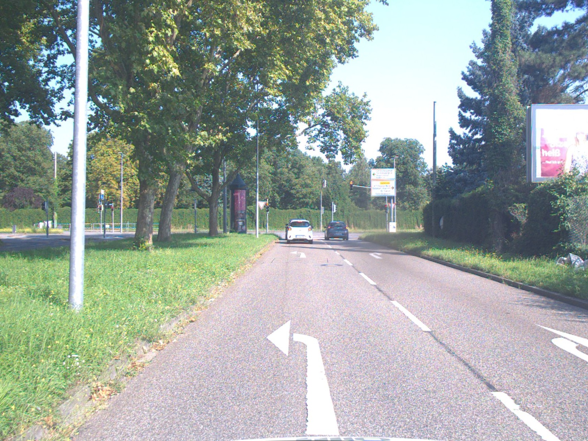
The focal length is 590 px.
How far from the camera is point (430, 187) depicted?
43.5m

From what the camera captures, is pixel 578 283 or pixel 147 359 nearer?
pixel 147 359

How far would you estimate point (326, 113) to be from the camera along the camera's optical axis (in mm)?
44687

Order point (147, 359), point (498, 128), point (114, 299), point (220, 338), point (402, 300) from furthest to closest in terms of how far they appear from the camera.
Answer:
point (498, 128) > point (402, 300) > point (114, 299) > point (220, 338) > point (147, 359)

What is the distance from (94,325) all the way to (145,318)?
1.08 m

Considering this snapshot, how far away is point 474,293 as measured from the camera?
1232 centimetres

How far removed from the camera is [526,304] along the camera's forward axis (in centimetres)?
1061

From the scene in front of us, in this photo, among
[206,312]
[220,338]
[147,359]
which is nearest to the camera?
[147,359]

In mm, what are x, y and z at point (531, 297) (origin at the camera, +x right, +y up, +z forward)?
(4788, -1477, 11804)

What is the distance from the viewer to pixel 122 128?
60.9 ft

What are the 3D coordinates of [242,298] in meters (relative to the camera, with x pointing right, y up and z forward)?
(-0.98, -1.40, 11.27)

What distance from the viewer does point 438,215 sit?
4101 cm

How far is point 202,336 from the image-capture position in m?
7.51

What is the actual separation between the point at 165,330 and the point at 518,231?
19125 millimetres

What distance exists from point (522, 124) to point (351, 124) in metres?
20.3

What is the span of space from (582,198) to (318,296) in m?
11.2

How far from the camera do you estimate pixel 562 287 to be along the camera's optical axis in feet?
40.2

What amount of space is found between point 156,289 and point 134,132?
415 inches

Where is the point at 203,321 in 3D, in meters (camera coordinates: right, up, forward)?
(-1.31, -1.40, 8.66)

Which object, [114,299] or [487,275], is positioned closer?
[114,299]

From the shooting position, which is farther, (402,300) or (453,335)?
(402,300)

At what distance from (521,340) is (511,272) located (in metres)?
8.39

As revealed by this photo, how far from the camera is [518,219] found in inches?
912
